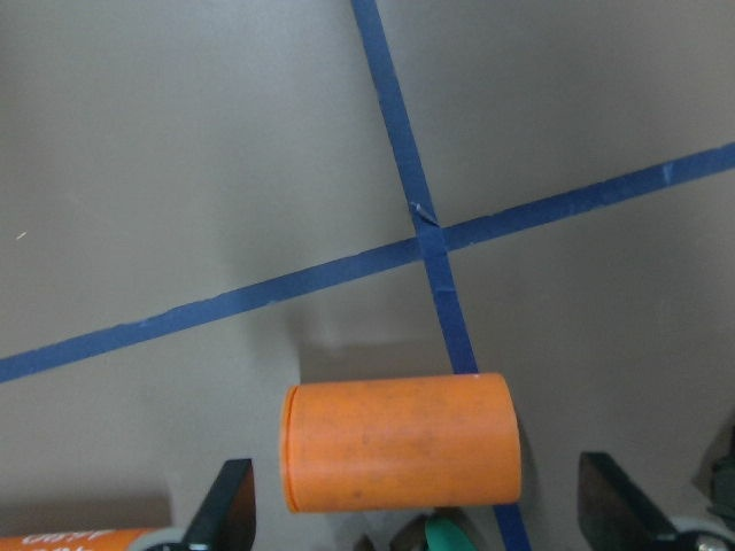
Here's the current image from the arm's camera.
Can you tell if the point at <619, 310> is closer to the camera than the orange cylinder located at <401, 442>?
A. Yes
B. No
B. No
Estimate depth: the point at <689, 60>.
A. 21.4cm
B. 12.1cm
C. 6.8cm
A. 21.4cm
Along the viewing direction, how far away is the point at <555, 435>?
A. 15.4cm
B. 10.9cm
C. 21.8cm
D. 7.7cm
C. 21.8cm
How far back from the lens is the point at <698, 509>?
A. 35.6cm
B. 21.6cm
B. 21.6cm
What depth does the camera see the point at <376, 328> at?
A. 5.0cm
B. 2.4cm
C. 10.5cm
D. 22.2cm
D. 22.2cm
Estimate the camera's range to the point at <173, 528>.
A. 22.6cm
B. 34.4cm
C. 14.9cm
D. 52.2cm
A. 22.6cm
